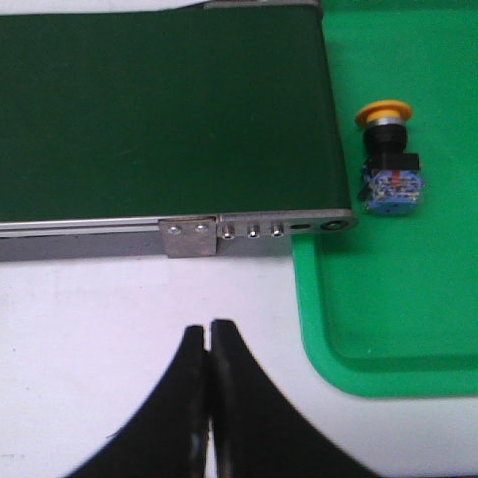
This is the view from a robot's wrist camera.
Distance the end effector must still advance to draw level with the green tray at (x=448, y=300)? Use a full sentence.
The forward offset of the green tray at (x=448, y=300) from the gripper's fingertips along the approach axis is 7.4 inches.

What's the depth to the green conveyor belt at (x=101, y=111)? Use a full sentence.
The camera sees the green conveyor belt at (x=101, y=111) at a depth of 11.6 inches.

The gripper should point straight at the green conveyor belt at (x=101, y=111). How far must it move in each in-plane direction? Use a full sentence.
Pointing the fingers straight at the green conveyor belt at (x=101, y=111) calls for a shift of 2.6 inches left and 1.3 inches up.

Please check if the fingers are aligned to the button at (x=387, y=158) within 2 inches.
no

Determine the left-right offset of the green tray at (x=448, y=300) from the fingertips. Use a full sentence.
Lining my fingers up with the green tray at (x=448, y=300) takes a sideways move of 6.1 inches right.

